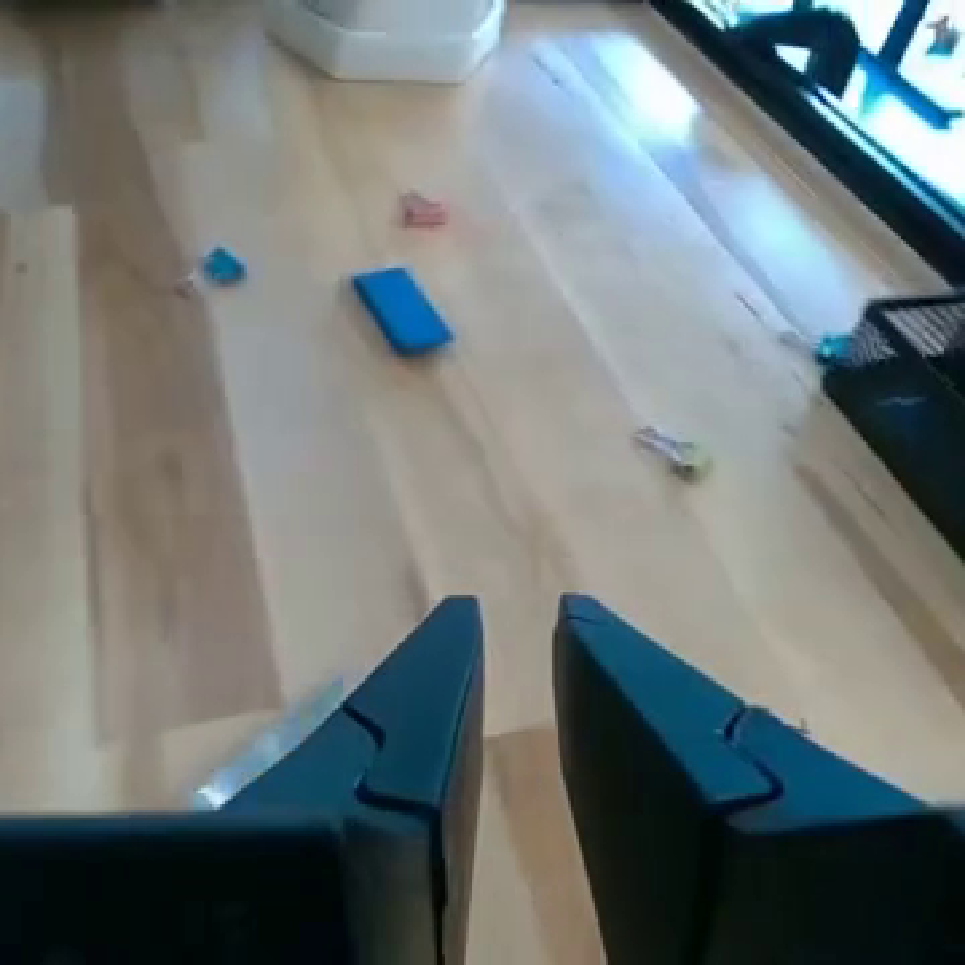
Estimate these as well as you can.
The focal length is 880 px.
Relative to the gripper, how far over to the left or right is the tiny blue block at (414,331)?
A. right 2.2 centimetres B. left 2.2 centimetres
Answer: B
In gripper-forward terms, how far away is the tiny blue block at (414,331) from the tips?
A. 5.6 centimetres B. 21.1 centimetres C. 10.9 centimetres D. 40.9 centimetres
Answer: B
